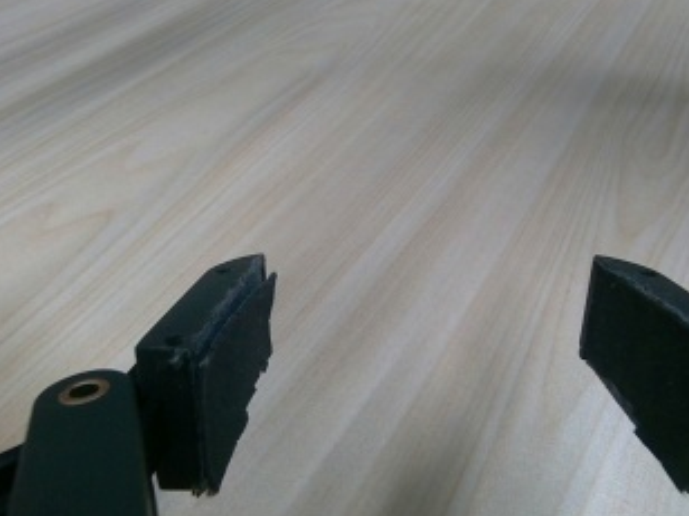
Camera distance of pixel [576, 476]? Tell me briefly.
The z-distance from the camera to pixel [576, 476] is 12.7 centimeters.
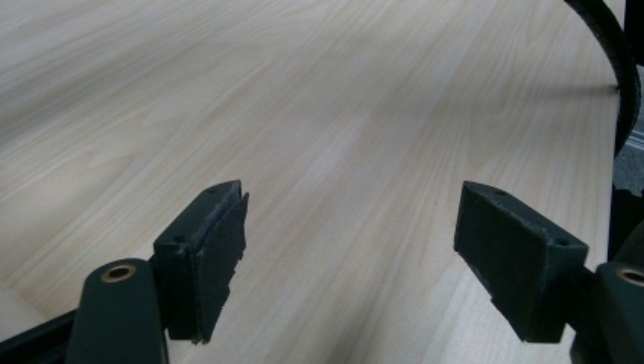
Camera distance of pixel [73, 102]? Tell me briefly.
The z-distance from the camera to pixel [73, 102] is 21.0 centimeters.
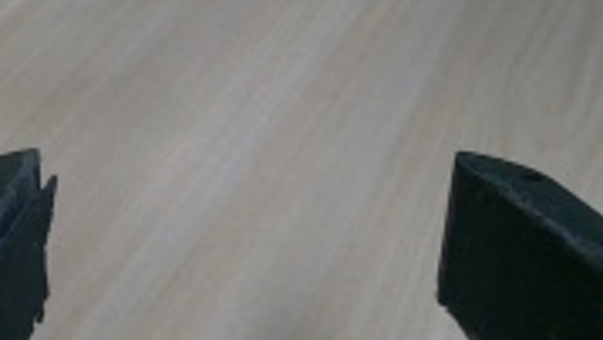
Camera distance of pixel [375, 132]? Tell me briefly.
The z-distance from the camera to pixel [375, 132] is 20.9 centimeters.
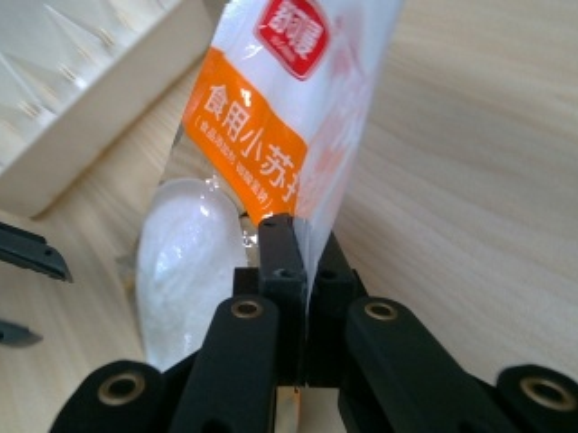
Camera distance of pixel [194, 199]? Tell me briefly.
The z-distance from the camera to pixel [194, 199] is 16.3 centimeters.
